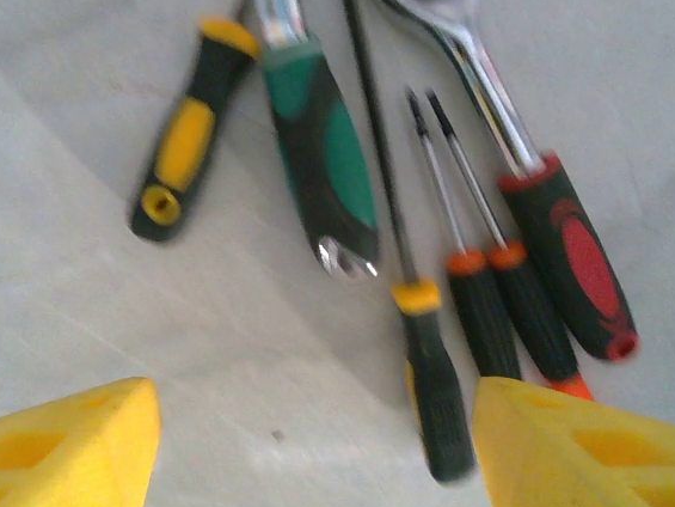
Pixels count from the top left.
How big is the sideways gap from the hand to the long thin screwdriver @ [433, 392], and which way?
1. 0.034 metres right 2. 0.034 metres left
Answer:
1.
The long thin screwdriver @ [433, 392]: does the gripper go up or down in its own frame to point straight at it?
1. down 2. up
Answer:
1.
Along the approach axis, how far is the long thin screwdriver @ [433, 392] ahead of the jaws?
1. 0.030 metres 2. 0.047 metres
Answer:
1.
